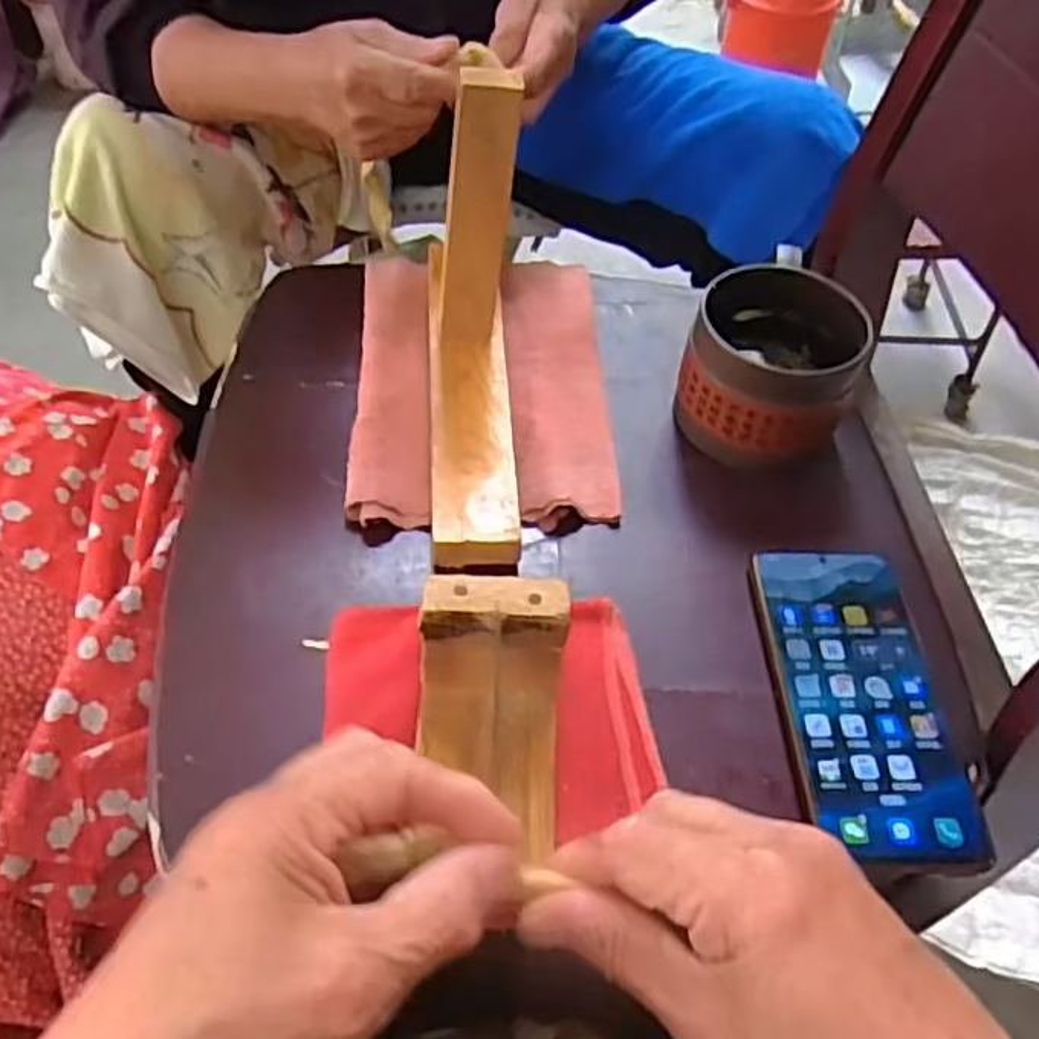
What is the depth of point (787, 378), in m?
0.48
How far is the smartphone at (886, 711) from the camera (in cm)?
42.8
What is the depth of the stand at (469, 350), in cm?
45.8
